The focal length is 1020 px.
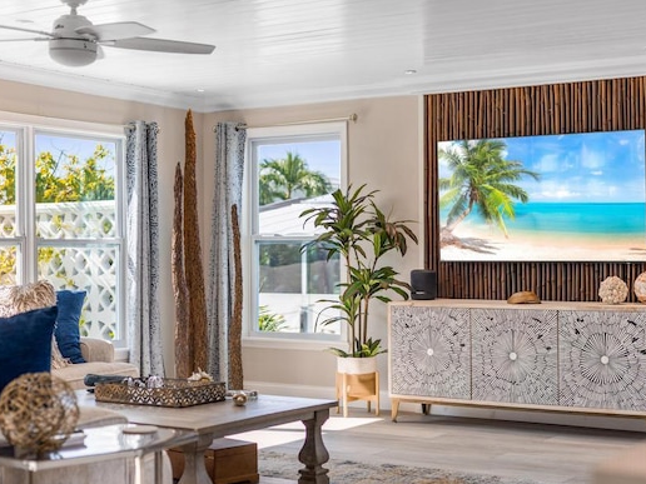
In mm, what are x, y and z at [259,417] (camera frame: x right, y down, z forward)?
(-288, 799, 4648)

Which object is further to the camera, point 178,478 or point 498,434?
point 498,434

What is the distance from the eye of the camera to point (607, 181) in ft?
22.7

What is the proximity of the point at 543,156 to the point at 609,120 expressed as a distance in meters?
0.51

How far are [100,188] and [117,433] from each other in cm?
475

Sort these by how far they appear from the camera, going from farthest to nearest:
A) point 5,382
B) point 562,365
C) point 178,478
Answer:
point 562,365, point 178,478, point 5,382

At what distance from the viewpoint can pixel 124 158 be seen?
26.6 feet

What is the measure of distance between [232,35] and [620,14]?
2228mm

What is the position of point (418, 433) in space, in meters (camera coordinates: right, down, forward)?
(0.65, 1.30, 6.87)

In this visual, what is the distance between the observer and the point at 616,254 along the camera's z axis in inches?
272

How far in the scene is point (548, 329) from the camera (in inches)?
264

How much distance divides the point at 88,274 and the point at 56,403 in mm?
4805

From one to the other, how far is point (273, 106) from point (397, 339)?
7.79 feet

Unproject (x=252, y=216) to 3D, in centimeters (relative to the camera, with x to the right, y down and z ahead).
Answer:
(-60, -21, 869)

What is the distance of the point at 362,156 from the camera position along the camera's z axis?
8042 mm

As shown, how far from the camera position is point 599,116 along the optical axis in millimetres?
7043

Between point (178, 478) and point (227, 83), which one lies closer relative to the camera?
point (178, 478)

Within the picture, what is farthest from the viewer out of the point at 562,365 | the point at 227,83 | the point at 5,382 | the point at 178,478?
the point at 227,83

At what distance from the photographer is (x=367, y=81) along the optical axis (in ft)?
25.5

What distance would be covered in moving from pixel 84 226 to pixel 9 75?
1.32 meters

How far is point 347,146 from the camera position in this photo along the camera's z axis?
8.11 m

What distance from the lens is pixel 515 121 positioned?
7367 millimetres
